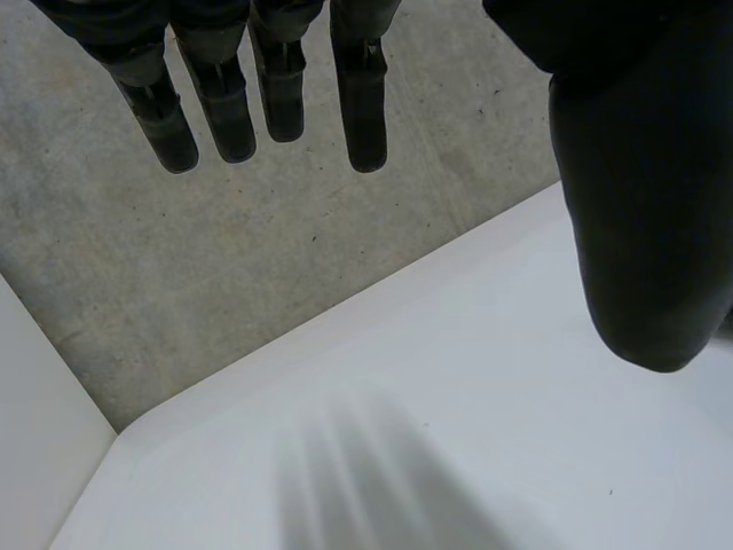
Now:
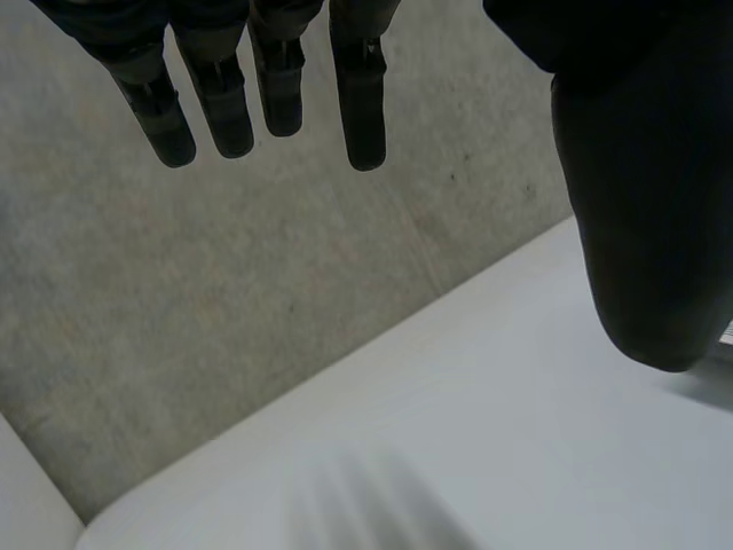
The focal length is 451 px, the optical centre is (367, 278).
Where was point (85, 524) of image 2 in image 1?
[117, 432]
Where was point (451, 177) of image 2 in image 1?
[480, 111]
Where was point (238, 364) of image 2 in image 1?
[261, 291]
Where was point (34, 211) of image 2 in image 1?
[63, 128]
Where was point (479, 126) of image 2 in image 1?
[511, 59]
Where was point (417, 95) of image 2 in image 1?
[449, 23]
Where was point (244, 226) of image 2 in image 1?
[269, 153]
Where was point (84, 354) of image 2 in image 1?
[113, 273]
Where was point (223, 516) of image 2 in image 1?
[250, 420]
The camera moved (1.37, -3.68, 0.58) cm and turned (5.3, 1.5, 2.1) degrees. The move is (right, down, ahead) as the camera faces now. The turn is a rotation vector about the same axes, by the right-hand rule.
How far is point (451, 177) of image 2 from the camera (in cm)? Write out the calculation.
Same point in image 1: (480, 111)
Lens distortion: small
Without the rotation = (480, 111) rotated by (-5.3, -1.5, -2.1) degrees = (459, 154)
Disparity in y = 154 − 177 = -23 px
Pixels from centre = 154 − 278 = -124 px
Depth = (focal length × move down − pixels from centre × move ahead) ÷ disparity = (451 × (-3.68) − (-124) × 0.58) ÷ (-23) = (-1659.68 − (-71.92)) ÷ (-23) = -1587.76 ÷ (-23) = 69.0 cm
